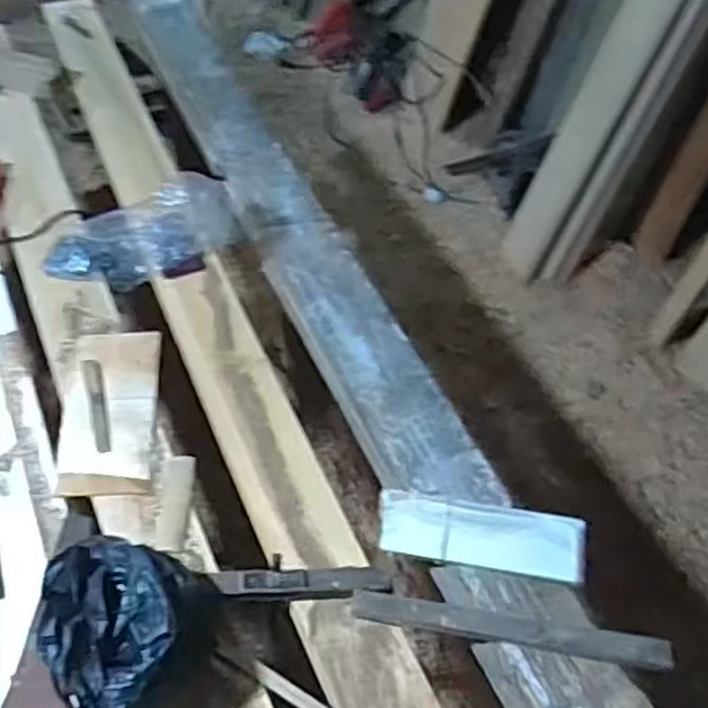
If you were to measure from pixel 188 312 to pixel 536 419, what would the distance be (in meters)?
0.914

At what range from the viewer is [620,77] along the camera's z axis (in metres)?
1.782

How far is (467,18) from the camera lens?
2274mm

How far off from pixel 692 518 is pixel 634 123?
0.883 m

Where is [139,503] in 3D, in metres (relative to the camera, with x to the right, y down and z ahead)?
(-0.295, 0.205, 1.069)

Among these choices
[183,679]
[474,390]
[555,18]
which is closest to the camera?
[183,679]

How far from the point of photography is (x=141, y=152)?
1.600m

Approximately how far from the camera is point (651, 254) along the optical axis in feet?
6.921

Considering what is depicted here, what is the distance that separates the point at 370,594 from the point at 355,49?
2.104 metres

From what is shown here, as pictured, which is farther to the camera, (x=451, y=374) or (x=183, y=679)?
(x=451, y=374)

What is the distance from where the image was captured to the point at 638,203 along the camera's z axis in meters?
2.062

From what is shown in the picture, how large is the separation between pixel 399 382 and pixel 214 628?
475 millimetres

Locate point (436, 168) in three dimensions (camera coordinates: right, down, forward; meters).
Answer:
(0.235, -0.525, 2.305)

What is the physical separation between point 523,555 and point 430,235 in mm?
1330

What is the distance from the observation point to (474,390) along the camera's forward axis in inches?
76.10

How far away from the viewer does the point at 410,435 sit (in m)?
1.157

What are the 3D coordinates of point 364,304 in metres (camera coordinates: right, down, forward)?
(0.018, -0.081, 1.334)

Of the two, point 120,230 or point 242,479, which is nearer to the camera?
point 242,479

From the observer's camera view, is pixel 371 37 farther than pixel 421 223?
Yes

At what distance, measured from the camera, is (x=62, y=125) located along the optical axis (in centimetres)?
247.5

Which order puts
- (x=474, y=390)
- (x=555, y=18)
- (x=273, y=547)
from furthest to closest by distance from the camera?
(x=555, y=18), (x=474, y=390), (x=273, y=547)

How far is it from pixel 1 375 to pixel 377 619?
682 millimetres

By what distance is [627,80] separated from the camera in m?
1.780
